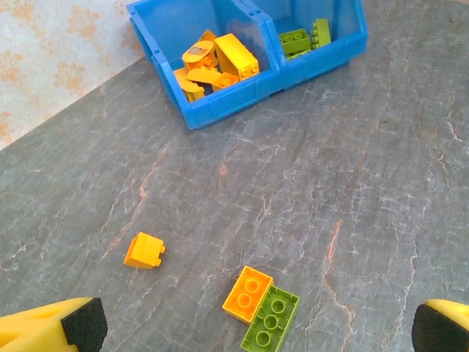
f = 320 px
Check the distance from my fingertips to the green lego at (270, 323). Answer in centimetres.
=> 22.4
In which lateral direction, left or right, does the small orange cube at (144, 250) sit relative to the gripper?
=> left
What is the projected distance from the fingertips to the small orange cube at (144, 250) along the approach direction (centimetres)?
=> 21.9
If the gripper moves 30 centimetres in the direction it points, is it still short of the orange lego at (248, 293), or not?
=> nope
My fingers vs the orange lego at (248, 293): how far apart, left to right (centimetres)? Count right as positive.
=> -1.1
